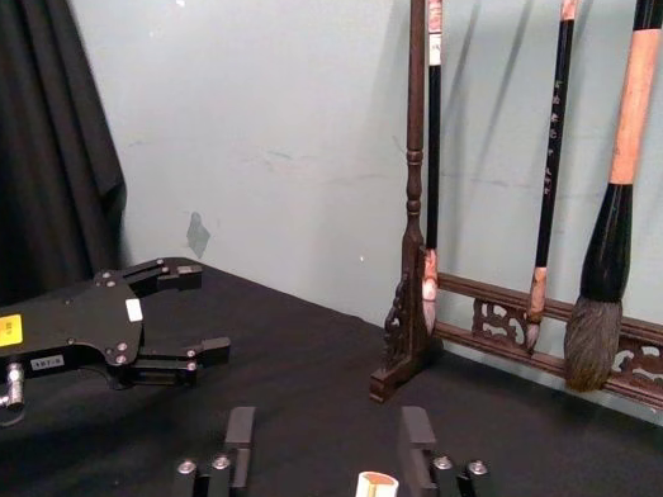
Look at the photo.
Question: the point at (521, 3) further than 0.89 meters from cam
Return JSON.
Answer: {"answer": false}

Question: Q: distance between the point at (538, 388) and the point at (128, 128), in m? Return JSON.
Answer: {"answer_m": 0.716}

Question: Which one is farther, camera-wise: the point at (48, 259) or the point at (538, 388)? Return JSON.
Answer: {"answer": "point at (48, 259)"}

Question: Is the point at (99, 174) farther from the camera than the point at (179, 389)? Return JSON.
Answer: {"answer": true}

